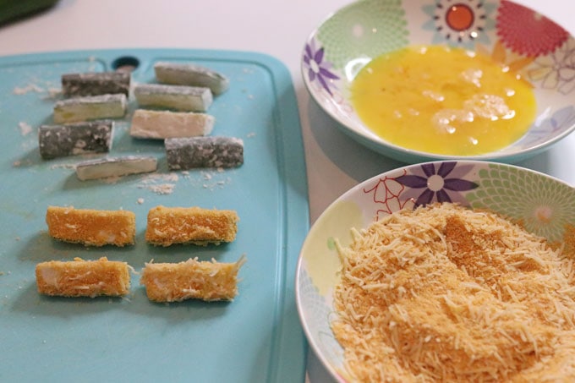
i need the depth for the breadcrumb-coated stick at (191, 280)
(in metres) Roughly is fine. Depth: 0.56 m.
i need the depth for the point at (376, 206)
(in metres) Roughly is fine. Depth: 0.57 m.
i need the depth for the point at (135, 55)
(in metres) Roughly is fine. Depth: 0.75 m.
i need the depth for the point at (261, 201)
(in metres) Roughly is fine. Depth: 0.62 m.
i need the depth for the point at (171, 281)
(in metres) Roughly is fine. Depth: 0.56 m.
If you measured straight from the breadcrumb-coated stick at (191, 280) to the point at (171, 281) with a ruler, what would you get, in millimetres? Looks like 13 mm.
